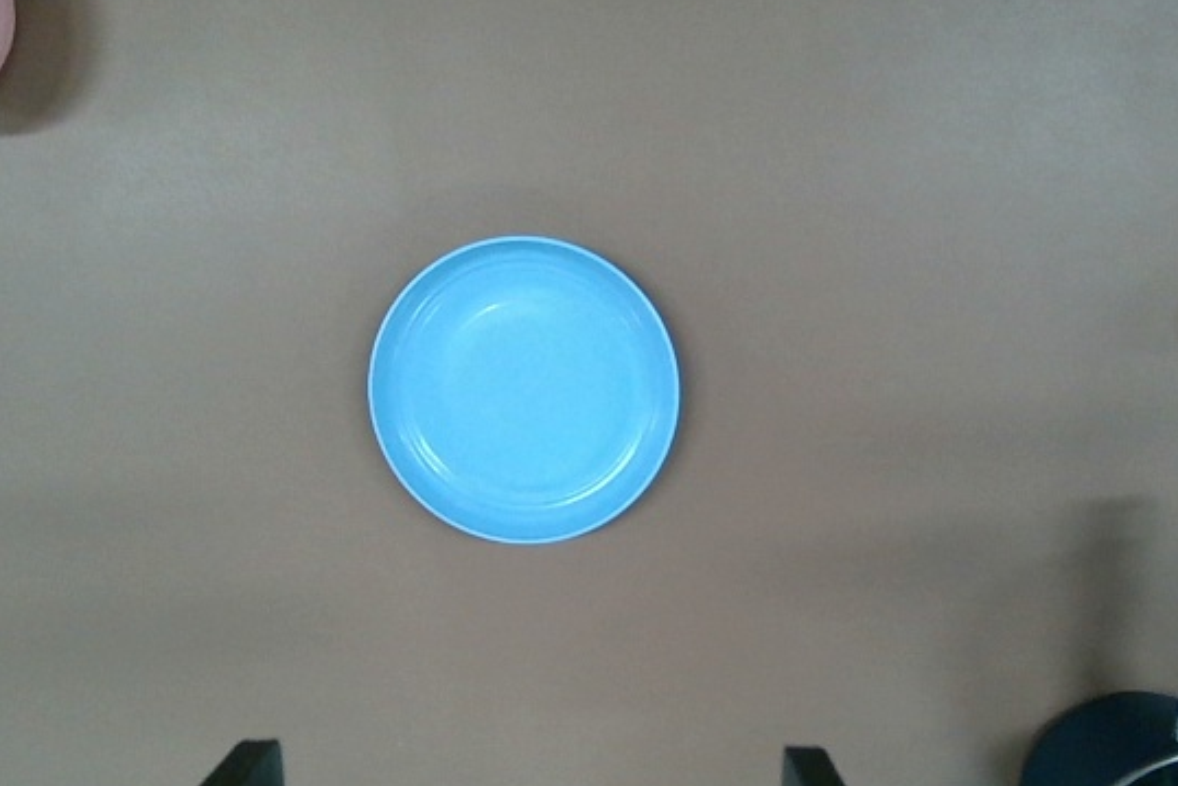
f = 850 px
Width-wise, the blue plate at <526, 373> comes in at 0.198 m.
